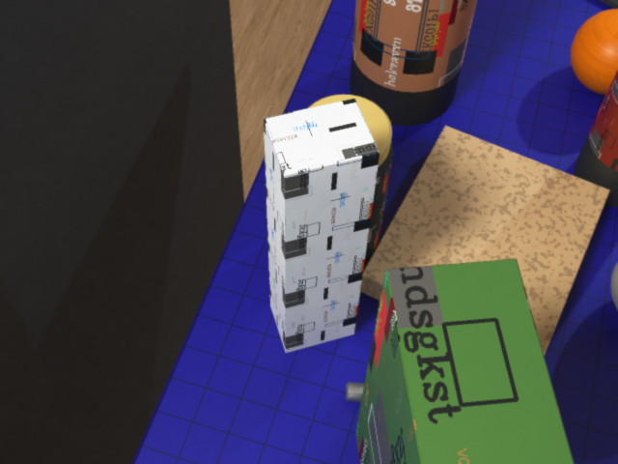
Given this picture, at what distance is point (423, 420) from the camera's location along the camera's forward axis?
33.8 centimetres

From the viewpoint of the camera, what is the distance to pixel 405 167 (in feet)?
2.179

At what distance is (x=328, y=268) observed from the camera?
1.633 ft

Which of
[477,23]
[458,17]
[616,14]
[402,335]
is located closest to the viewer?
[402,335]

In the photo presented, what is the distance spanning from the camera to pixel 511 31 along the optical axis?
2.459 feet

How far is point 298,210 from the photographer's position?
439mm

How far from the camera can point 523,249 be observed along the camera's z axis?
598 mm

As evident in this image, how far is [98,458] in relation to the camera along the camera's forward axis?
1.018m

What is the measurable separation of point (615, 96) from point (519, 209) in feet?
0.332

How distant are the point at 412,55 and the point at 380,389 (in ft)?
0.955

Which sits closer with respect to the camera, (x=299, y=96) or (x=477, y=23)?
(x=299, y=96)

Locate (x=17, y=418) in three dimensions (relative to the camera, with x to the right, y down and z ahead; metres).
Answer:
(-0.261, 0.166, 0.767)

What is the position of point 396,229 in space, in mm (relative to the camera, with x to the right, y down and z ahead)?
(62, -2, 605)

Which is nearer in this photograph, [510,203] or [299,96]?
[510,203]

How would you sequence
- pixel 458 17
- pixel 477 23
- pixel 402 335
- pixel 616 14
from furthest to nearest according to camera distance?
pixel 477 23 → pixel 616 14 → pixel 458 17 → pixel 402 335

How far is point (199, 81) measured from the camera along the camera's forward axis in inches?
39.98

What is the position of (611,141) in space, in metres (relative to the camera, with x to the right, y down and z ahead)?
(0.213, -0.063, 0.601)

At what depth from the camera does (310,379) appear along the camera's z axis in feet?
1.856

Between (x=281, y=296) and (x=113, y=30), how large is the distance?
1.137 ft

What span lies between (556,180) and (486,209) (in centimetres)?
6.1

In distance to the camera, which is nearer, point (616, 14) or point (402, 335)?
point (402, 335)

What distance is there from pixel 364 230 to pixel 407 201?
0.494ft

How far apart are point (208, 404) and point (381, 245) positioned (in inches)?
6.34
